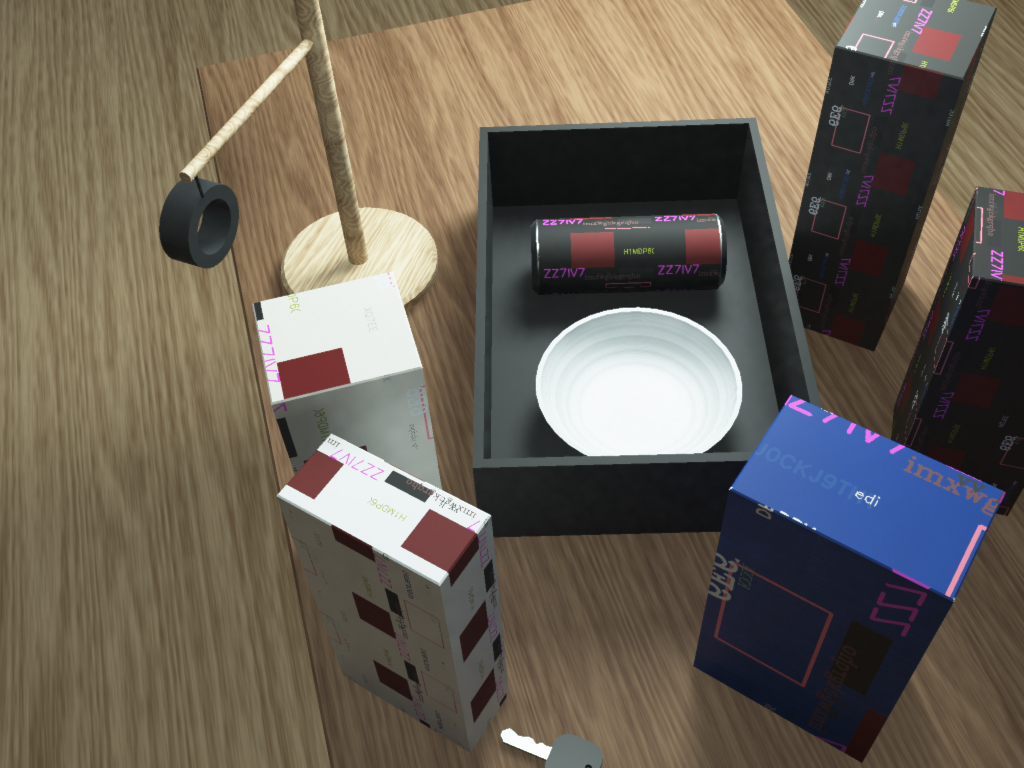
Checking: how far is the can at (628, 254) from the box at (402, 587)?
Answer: Approx. 35.6 cm.
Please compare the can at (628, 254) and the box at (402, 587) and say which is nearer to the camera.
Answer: The box.
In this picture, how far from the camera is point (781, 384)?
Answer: Approx. 71.6 cm.
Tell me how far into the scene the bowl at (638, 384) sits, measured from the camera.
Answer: Approx. 74.1 cm.
